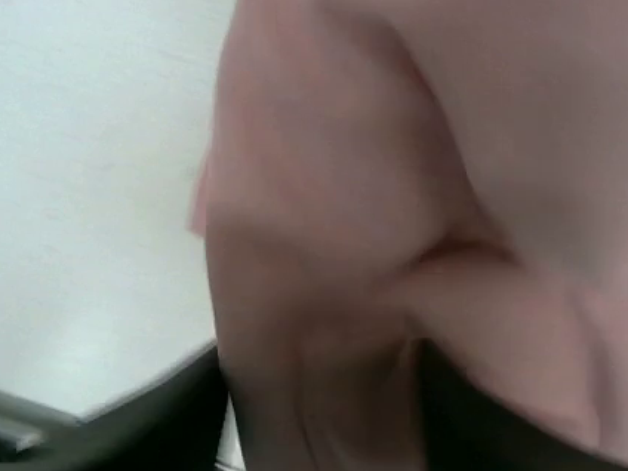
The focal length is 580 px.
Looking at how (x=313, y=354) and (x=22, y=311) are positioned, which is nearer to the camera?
(x=313, y=354)

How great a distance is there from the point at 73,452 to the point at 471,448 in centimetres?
5.3

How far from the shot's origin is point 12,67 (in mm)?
259

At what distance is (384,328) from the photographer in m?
0.139

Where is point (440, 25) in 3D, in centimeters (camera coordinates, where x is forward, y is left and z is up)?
(13.8, -3.0, 4.9)

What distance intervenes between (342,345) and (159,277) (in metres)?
0.183

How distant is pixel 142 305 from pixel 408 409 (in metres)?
0.208

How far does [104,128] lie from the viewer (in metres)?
0.261

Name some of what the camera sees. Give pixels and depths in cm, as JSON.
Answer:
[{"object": "pink fabric", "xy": [320, 408], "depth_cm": 13.5}]

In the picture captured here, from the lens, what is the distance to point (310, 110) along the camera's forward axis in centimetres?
13.4

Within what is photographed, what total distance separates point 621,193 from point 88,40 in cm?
20.6

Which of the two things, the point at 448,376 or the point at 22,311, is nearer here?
the point at 448,376

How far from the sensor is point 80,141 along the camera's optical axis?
0.268 m

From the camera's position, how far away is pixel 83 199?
0.283m

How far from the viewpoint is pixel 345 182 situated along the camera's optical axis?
0.442ft

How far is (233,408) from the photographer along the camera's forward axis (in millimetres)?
134

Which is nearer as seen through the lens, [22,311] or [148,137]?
[148,137]

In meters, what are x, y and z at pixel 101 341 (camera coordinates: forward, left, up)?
(0.335, 0.121, -0.061)
